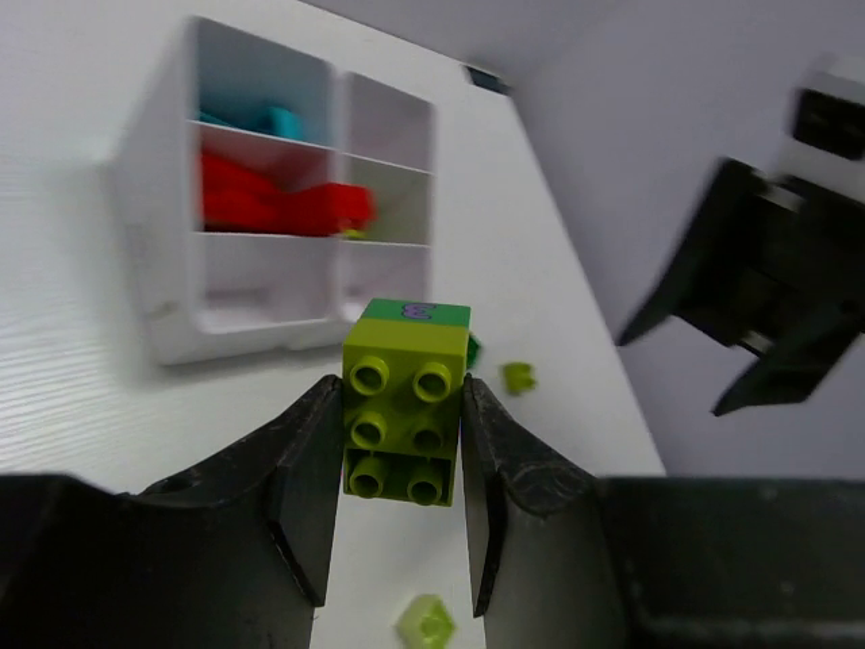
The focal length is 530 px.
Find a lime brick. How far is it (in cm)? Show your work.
Pixel: (402, 413)
Edge pixels: (392, 499), (410, 301)
Size in the image = √((410 - 392)² + (499 - 301)²) = 199 px
Real size ≈ 5.7 cm
Depth = focal length · real size / size in the image = 530 · 5.7 / 199 = 15.2 cm
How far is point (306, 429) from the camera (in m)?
0.10
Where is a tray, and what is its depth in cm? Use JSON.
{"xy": [150, 290], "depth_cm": 31.1}
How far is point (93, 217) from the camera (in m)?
0.33
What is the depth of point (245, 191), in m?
0.30
